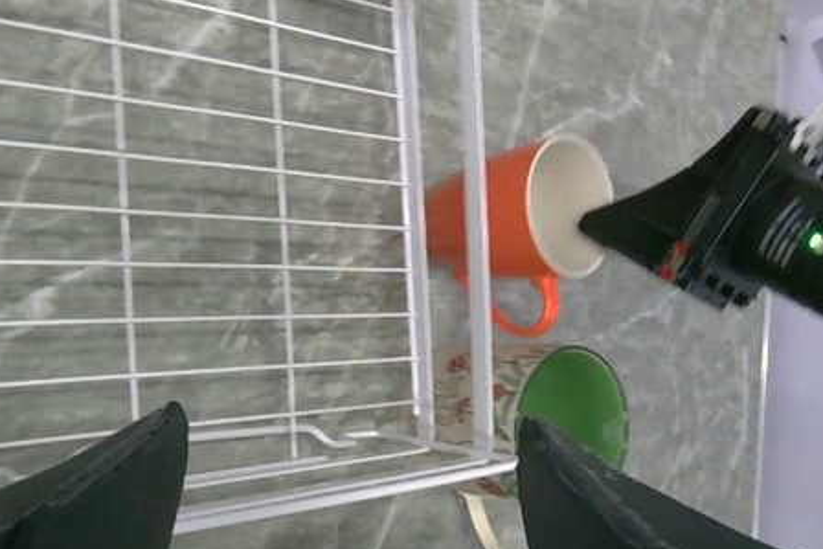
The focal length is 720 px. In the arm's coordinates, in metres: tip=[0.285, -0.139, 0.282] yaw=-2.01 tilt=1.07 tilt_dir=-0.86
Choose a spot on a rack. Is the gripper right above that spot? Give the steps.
Rack: pixel (158, 90)
Spot straight below the gripper: (58, 395)
Error right in the image ≈ 0.045 m
Error up in the image ≈ 0.168 m
Image right, in the arm's axes = (cos(yaw), sin(yaw)) = (cos(-2.01), sin(-2.01)) = (-0.425, -0.905)
Image up, in the arm's axes = (-sin(yaw), cos(yaw)) = (0.905, -0.425)
Move = error right * image right + error up * image up = 0.045 * (-0.425, -0.905) + 0.168 * (0.905, -0.425) = (0.133, -0.112) m
New position = tip + move = (0.285, -0.139) + (0.133, -0.112) = (0.418, -0.251) m
Distance to move = sqrt(0.133^2 + (-0.112)^2) = 0.174 m
Lined up (within 0.02 m)? 0.174 >= 0.02, so no
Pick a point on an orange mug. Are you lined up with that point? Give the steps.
Orange mug: pixel (548, 182)
Spot straight below the gripper: (58, 395)
Error right in the image ≈ 0.251 m
Error up in the image ≈ 0.130 m
Image right, in the arm's axes = (cos(yaw), sin(yaw)) = (cos(-2.01), sin(-2.01)) = (-0.425, -0.905)
Image up, in the arm's axes = (-sin(yaw), cos(yaw)) = (0.905, -0.425)
Move = error right * image right + error up * image up = 0.251 * (-0.425, -0.905) + 0.130 * (0.905, -0.425) = (0.011, -0.282) m
New position = tip + move = (0.285, -0.139) + (0.011, -0.282) = (0.296, -0.421) m
Distance to move = sqrt(0.011^2 + (-0.282)^2) = 0.282 m
Lined up (within 0.02 m)? 0.282 >= 0.02, so no
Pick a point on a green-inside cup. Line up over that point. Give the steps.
Green-inside cup: pixel (575, 393)
Spot straight below the gripper: (58, 395)
Error right in the image ≈ 0.295 m
Error up in the image ≈ 0.002 m
Image right, in the arm's axes = (cos(yaw), sin(yaw)) = (cos(-2.01), sin(-2.01)) = (-0.425, -0.905)
Image up, in the arm's axes = (-sin(yaw), cos(yaw)) = (0.905, -0.425)
Move = error right * image right + error up * image up = 0.295 * (-0.425, -0.905) + 0.002 * (0.905, -0.425) = (-0.124, -0.268) m
New position = tip + move = (0.285, -0.139) + (-0.124, -0.268) = (0.161, -0.407) m
Distance to move = sqrt((-0.124)^2 + (-0.268)^2) = 0.295 m
Already lined up (within 0.02 m)? 0.295 >= 0.02, so no
